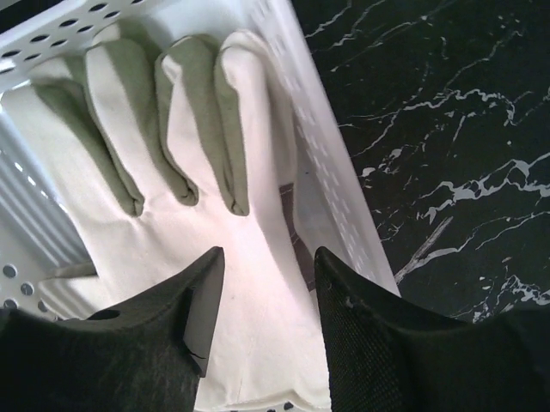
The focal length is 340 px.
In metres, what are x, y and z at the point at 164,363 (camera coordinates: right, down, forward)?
(-0.023, 0.032, 0.069)

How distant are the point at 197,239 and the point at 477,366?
18.1 cm

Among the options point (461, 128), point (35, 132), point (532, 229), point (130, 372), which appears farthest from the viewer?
point (532, 229)

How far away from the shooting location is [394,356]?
5.4 centimetres

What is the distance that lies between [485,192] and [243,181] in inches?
7.24

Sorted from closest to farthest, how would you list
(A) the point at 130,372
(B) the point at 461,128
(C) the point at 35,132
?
(A) the point at 130,372, (C) the point at 35,132, (B) the point at 461,128

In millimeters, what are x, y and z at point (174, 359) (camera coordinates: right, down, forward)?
(-23, 34, 76)

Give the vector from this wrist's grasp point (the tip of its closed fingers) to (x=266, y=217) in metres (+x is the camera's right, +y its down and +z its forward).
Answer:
(-0.002, -0.015, 0.037)

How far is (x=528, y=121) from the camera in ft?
0.745

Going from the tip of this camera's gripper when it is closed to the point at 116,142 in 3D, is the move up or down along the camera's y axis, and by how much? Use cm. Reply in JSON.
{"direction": "up", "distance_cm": 5.4}

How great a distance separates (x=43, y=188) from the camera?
0.673 ft

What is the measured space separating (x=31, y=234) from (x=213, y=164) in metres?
0.140

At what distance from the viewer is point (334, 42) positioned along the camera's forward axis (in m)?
0.195

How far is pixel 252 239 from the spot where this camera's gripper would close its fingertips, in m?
0.061

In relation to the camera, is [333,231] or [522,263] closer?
[333,231]

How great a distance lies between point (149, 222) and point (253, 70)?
4.16 inches

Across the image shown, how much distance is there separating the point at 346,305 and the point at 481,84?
200 mm

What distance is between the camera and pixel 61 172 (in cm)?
18.5

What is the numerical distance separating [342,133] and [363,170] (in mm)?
30

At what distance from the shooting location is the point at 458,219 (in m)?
0.251

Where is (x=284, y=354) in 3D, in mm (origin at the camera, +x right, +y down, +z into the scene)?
(6, 103, 237)

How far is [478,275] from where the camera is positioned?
0.897 feet

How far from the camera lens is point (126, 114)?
166 mm

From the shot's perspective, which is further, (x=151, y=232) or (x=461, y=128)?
(x=461, y=128)

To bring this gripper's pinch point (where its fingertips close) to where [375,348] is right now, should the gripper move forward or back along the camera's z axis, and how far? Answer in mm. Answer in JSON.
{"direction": "back", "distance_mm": 85}

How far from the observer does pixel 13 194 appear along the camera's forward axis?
8.15 inches

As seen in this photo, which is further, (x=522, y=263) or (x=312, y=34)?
(x=522, y=263)
